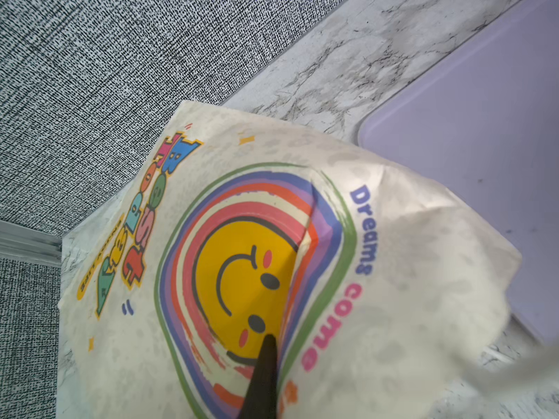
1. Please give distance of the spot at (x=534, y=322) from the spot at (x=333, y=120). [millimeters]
237 mm
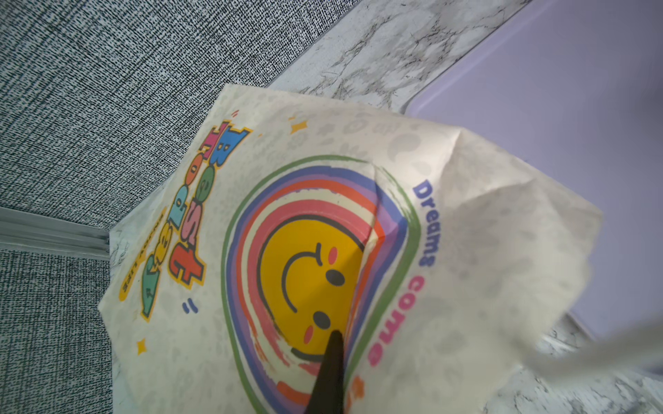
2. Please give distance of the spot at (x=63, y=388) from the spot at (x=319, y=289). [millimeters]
496 mm
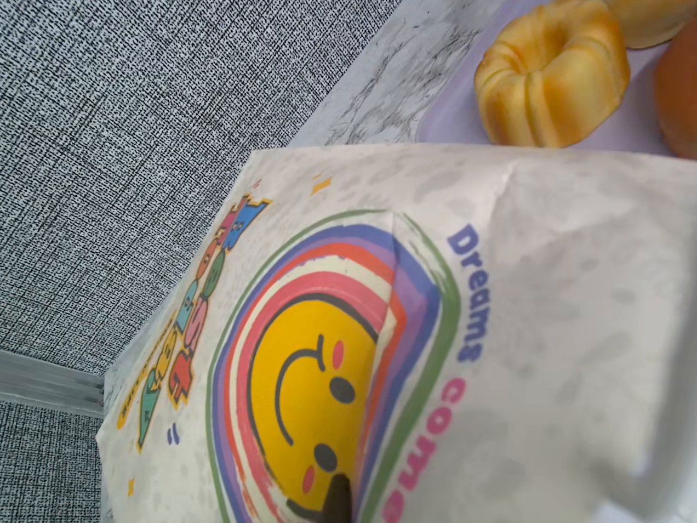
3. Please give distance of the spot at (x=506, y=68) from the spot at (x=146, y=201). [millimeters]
454 mm
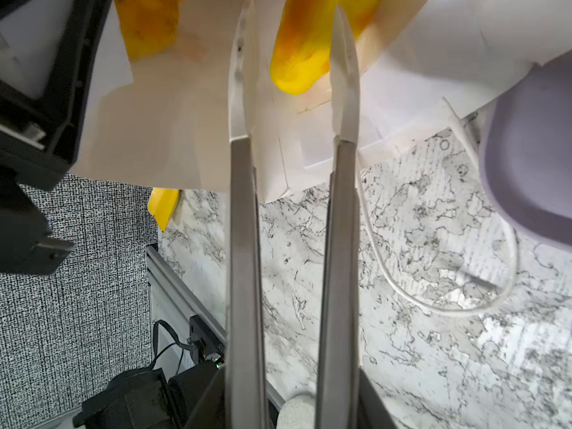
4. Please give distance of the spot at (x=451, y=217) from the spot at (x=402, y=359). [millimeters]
97 mm
